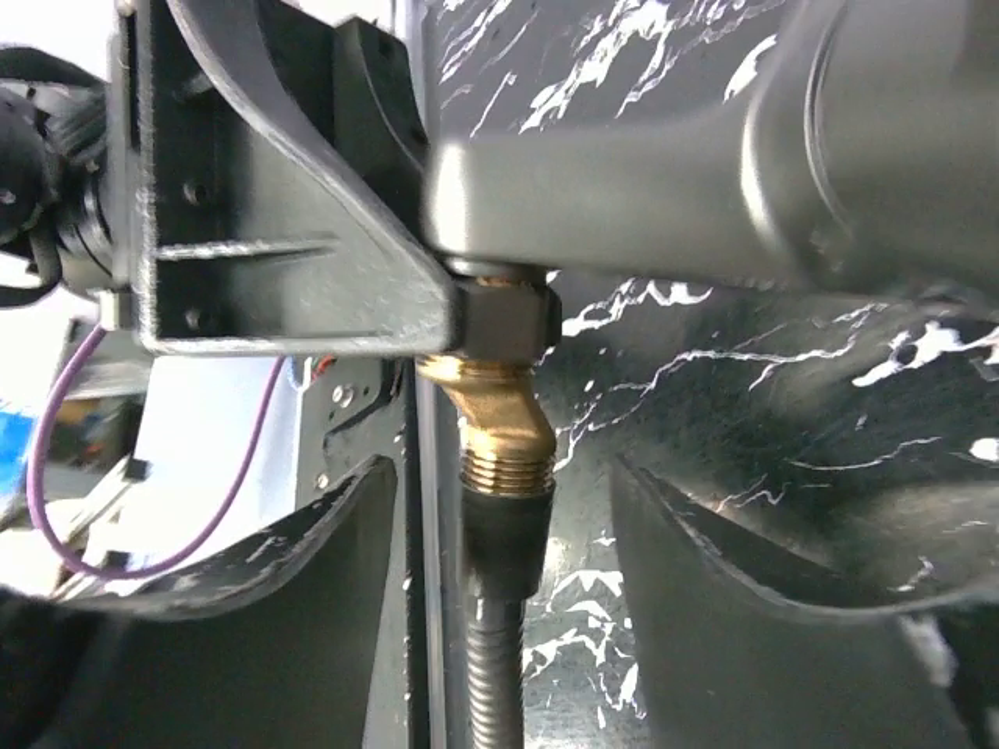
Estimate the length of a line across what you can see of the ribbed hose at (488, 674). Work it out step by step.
Real span: about 1.2 cm
Edges: (469, 674), (520, 674)
Apparent span = 520 - 469 = 51 px
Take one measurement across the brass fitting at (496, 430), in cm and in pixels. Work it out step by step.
Real span: about 3.0 cm
Edges: (472, 360), (518, 495)
Apparent span = sqrt((518 - 472)^2 + (495 - 360)^2) = 143 px
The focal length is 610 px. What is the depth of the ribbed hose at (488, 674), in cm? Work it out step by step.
Distance from the camera = focal length * real span / apparent span = 610 * 1.2 / 51 = 14.4 cm
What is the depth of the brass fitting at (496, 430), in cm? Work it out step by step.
Distance from the camera = focal length * real span / apparent span = 610 * 3.0 / 143 = 12.8 cm
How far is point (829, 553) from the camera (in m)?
0.170
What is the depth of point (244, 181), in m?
0.147
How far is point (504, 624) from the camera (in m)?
0.136
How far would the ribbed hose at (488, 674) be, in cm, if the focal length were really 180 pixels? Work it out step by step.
Distance from the camera = focal length * real span / apparent span = 180 * 1.2 / 51 = 4.2 cm
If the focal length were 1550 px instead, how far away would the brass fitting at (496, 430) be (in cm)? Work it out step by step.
Distance from the camera = focal length * real span / apparent span = 1550 * 3.0 / 143 = 32.5 cm
